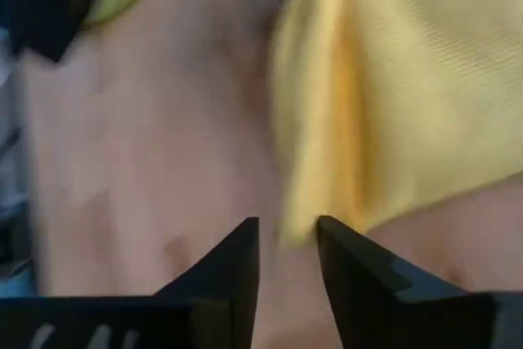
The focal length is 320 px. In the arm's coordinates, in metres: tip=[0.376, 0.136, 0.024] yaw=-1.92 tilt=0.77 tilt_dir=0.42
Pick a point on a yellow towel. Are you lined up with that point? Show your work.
Yellow towel: pixel (419, 87)
Spot straight below the gripper: (288, 229)
Offset right in the image ≈ 0.043 m
Offset up in the image ≈ 0.050 m
Image right, in the arm's axes = (cos(yaw), sin(yaw)) = (cos(-1.92), sin(-1.92)) = (-0.342, -0.940)
Image up, in the arm's axes = (-sin(yaw), cos(yaw)) = (0.940, -0.342)
Move = offset right × image right + offset up × image up = 0.043 × (-0.342, -0.940) + 0.050 × (0.940, -0.342) = (0.032, -0.058) m
Target = tip + move = (0.376, 0.136) + (0.032, -0.058) = (0.408, 0.078) m
Length of the move = √(0.032² + (-0.058)²) = 0.066 m
Lined up (within 0.02 m)? 0.066 ≥ 0.02, so no
